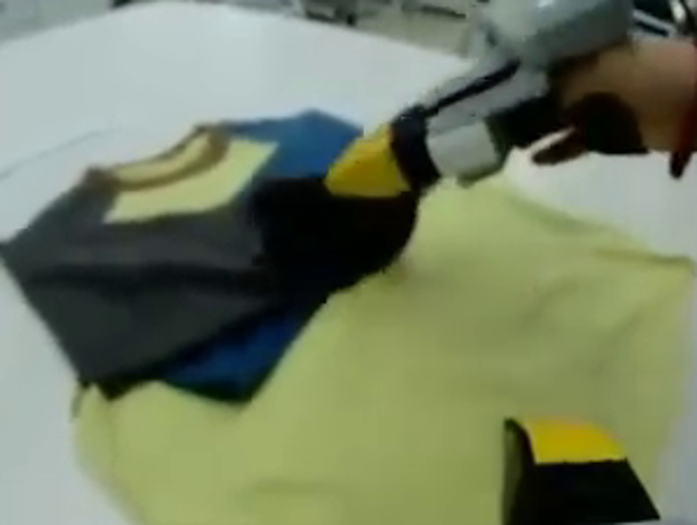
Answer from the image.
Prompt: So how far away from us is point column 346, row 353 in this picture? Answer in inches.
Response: 10.0

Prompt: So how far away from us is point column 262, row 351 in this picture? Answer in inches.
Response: 9.7

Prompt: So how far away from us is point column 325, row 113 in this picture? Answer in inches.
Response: 19.1

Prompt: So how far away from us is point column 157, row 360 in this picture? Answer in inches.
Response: 8.9

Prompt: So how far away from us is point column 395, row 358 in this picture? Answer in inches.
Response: 10.0

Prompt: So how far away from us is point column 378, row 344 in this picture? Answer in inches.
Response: 10.3

